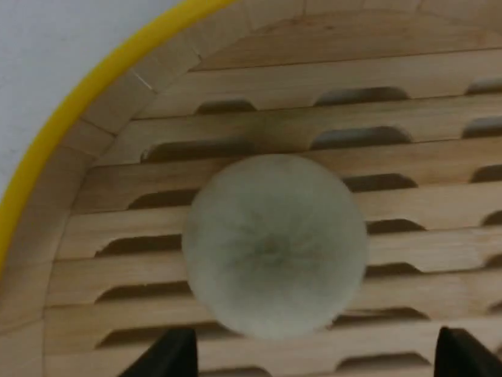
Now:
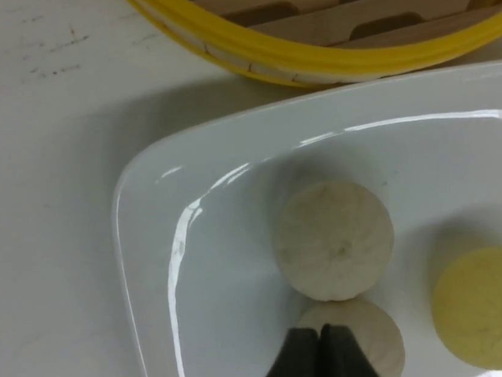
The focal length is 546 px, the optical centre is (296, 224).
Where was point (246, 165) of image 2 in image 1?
out of view
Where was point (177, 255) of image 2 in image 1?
out of view
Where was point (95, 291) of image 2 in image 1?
out of view
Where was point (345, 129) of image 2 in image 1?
out of view
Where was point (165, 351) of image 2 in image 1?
out of view
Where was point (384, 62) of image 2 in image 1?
out of view
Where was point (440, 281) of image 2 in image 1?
out of view
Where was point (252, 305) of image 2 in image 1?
out of view
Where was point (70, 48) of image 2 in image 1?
out of view
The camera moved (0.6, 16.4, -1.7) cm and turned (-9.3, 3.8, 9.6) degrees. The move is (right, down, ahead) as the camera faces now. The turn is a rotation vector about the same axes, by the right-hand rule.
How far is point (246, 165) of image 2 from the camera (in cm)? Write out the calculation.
Same point in image 1: out of view, so can't triangulate
Depth by eye ~ 24.0 cm
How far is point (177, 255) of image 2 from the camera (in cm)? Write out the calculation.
Same point in image 1: out of view, so can't triangulate
Depth by eye ~ 24.4 cm
